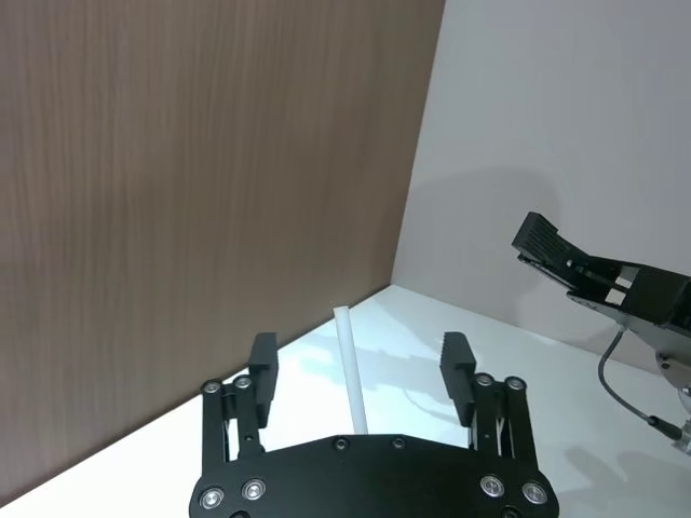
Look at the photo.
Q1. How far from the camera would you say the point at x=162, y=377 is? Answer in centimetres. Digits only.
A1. 39.4

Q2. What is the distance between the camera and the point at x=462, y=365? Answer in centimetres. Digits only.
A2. 16.6

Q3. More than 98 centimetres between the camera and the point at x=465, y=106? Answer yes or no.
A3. no

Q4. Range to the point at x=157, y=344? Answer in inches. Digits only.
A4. 14.8

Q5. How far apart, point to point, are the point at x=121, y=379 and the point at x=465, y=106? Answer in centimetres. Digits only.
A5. 62.2

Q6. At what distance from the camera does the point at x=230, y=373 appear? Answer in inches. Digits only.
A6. 19.0

